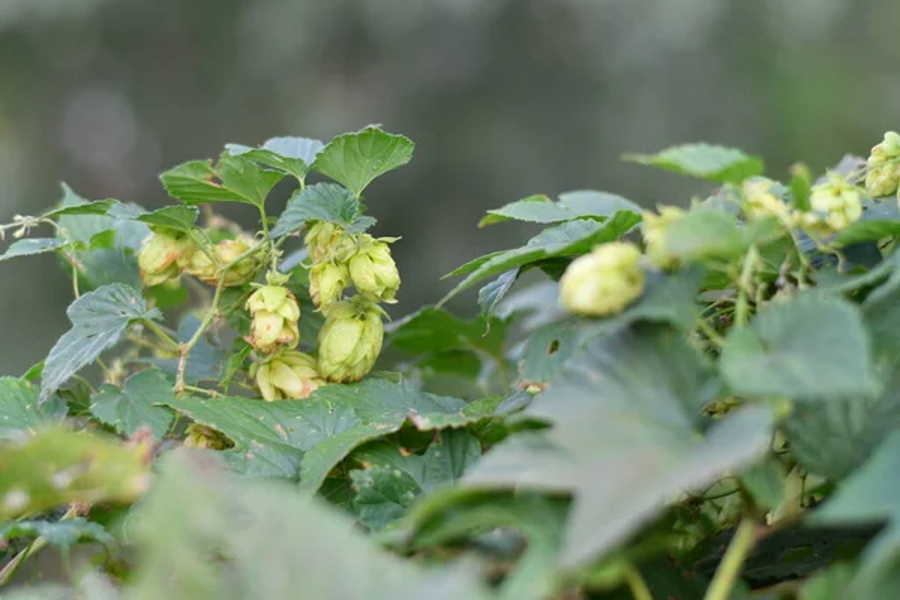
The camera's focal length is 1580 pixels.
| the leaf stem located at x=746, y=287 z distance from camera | 475 mm |
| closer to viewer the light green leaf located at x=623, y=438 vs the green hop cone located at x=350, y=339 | the light green leaf |
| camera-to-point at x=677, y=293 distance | 464 mm |
